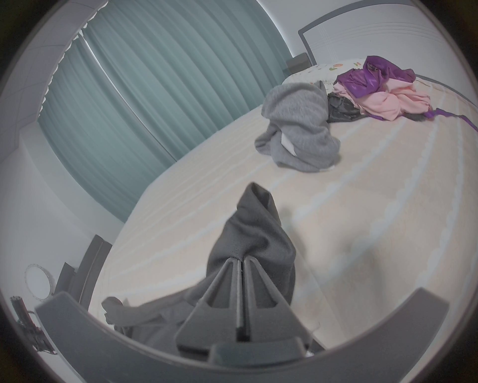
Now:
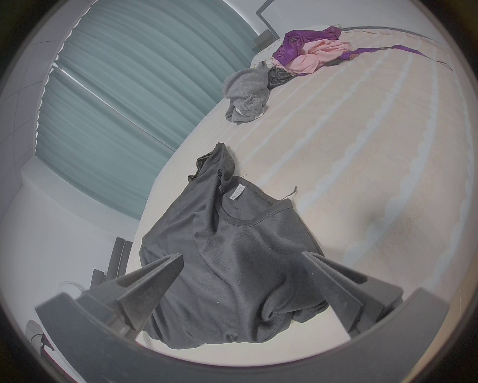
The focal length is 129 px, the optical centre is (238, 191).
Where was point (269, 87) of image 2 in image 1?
[328, 120]
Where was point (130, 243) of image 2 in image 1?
[109, 245]
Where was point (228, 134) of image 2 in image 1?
[263, 178]
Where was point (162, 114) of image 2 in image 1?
[172, 116]
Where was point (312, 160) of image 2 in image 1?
out of view
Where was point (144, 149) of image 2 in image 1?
[144, 149]
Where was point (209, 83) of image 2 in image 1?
[230, 95]
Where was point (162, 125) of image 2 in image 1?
[169, 128]
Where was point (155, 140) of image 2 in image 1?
[157, 143]
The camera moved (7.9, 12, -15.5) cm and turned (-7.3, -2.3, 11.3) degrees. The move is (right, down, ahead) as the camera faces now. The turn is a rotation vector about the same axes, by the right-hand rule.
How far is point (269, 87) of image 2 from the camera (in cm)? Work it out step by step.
In image 1: (328, 120)
Lens distortion: too large to triangulate
Depth ≈ 37.4 cm
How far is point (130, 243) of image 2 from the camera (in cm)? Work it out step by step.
In image 1: (109, 245)
Lens distortion: too large to triangulate
Depth ≈ 170.8 cm
